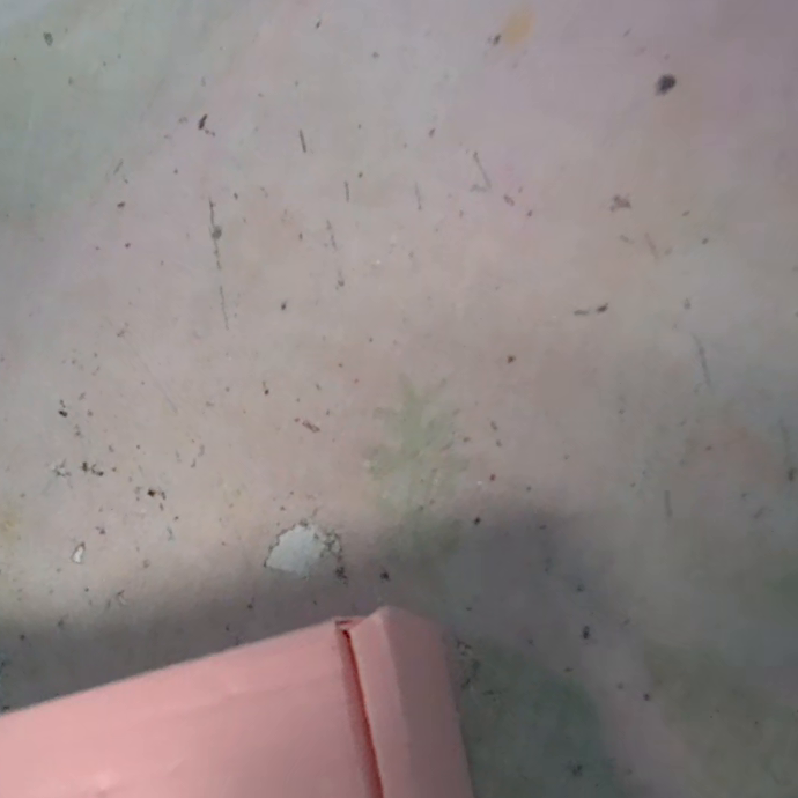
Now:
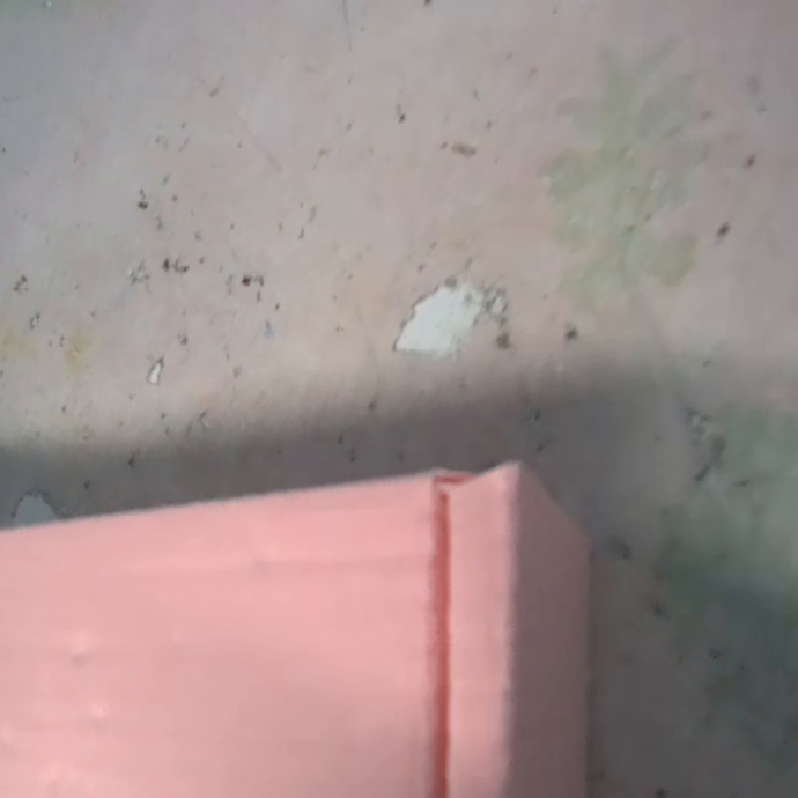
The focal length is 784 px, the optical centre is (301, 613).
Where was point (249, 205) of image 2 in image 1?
[151, 432]
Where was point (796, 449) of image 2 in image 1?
[520, 675]
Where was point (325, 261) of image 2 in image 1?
[212, 490]
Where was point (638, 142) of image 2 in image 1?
[425, 448]
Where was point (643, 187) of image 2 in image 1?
[428, 481]
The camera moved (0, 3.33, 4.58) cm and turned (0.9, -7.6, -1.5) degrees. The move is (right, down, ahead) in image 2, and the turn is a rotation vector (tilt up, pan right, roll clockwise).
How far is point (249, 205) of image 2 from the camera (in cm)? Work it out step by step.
In image 1: (151, 432)
Lens distortion: small, but non-square pixels can throw off triangulation
Estimated depth: about 14.7 cm
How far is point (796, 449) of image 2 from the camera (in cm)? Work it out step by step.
In image 1: (520, 675)
Lens distortion: small, but non-square pixels can throw off triangulation
Estimated depth: about 9.5 cm
